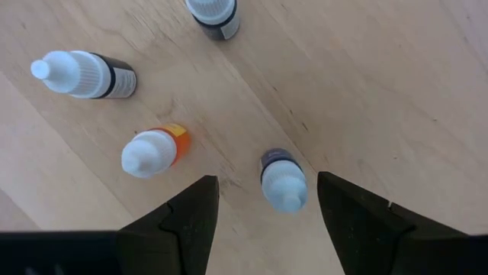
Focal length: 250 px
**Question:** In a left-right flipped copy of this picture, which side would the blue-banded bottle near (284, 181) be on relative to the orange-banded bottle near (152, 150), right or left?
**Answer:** left

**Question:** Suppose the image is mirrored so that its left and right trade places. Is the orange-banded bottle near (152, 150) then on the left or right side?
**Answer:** right

